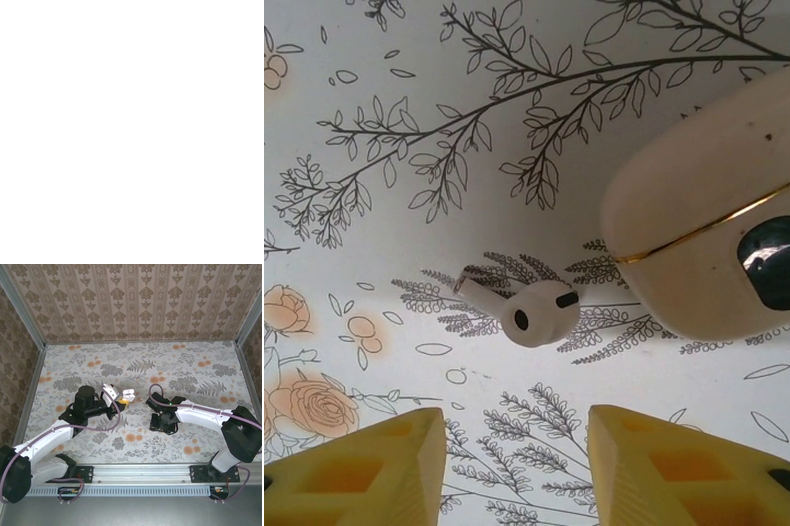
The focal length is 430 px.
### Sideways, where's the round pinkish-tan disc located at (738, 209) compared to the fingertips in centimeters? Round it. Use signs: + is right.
4

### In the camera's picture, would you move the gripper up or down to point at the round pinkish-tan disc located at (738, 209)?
up

